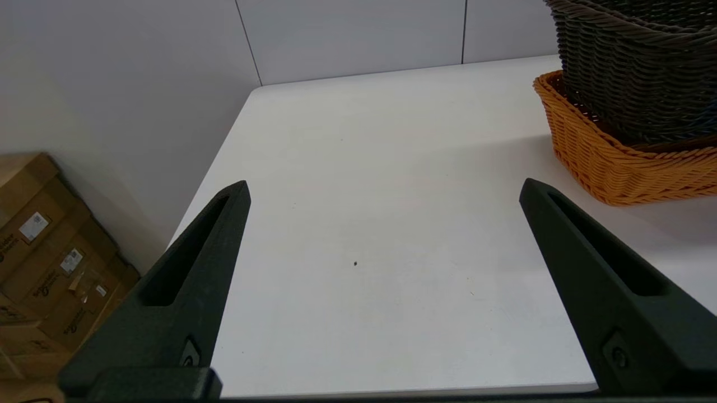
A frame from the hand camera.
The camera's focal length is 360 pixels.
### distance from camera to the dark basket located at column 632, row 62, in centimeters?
30.5 cm.

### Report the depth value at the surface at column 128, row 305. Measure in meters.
0.073 m.

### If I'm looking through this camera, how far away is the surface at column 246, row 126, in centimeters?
59.4 cm.

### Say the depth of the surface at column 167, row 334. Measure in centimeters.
6.7 cm.

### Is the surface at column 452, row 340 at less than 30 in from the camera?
Yes.

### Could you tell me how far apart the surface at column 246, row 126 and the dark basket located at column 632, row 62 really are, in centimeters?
51.2 cm.

